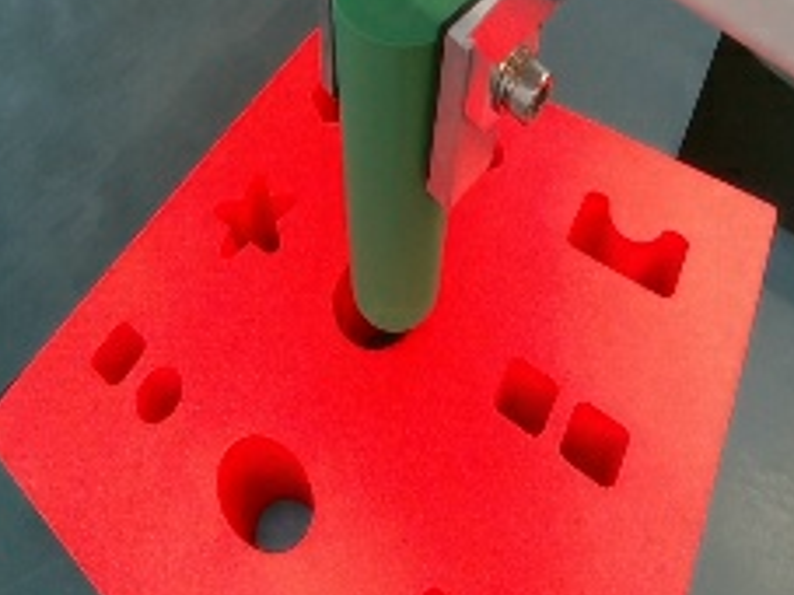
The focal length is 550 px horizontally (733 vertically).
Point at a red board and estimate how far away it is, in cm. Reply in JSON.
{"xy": [281, 355], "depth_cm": 21.0}
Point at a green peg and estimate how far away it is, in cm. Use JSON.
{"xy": [393, 145], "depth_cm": 12.9}
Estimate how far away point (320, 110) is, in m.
0.288
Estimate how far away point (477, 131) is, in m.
0.124
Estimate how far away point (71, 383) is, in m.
0.213
